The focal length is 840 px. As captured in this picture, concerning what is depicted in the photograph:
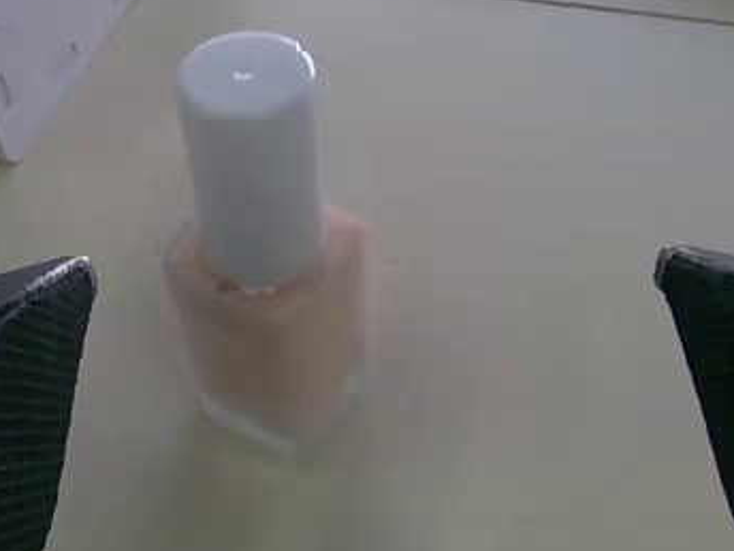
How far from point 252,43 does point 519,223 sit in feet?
0.423

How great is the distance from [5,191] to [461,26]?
172mm

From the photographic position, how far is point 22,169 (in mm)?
263

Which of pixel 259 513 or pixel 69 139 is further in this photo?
pixel 69 139

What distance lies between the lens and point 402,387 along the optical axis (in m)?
0.216

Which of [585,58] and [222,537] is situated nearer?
[222,537]

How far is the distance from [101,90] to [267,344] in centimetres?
15.9

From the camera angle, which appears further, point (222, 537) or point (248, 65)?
point (222, 537)

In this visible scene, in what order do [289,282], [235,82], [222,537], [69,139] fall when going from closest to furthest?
[235,82]
[289,282]
[222,537]
[69,139]

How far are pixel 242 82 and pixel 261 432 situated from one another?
0.097 meters

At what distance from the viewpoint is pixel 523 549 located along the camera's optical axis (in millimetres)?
192

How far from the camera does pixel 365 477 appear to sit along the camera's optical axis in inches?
7.93

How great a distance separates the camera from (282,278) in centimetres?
16.1

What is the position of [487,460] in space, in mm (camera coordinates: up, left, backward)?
(-43, -28, -205)

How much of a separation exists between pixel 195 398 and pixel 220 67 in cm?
10.1

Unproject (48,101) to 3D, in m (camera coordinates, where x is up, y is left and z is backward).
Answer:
(0.060, 0.109, -0.276)

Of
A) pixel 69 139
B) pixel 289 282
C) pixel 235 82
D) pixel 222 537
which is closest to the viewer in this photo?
pixel 235 82

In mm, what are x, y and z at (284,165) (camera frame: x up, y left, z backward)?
(19, 14, -142)

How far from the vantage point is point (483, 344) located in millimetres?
224

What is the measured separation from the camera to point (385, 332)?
226 millimetres

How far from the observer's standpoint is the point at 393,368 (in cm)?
22.0

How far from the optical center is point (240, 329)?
0.551 feet

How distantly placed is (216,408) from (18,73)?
5.23 inches
